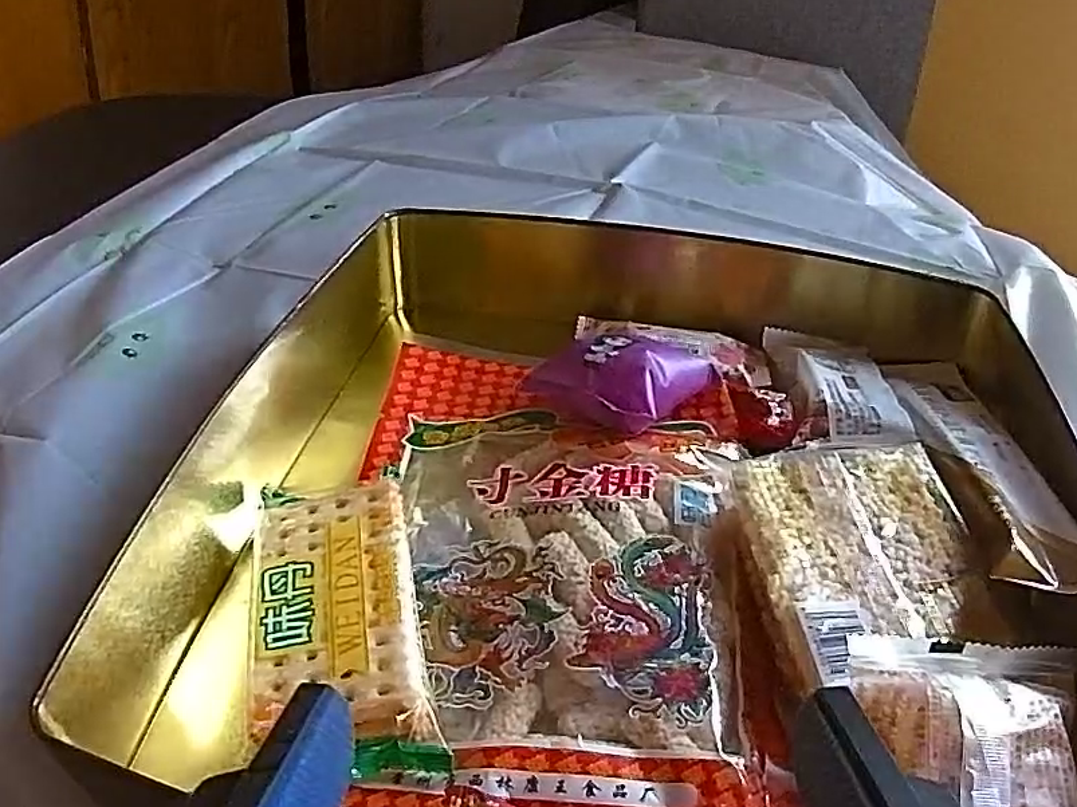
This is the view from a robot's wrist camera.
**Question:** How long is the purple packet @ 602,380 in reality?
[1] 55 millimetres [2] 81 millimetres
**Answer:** 1

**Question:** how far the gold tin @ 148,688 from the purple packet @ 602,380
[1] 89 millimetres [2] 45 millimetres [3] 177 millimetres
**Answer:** 3

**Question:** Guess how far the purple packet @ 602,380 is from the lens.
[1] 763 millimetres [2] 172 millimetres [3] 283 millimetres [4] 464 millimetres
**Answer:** 3

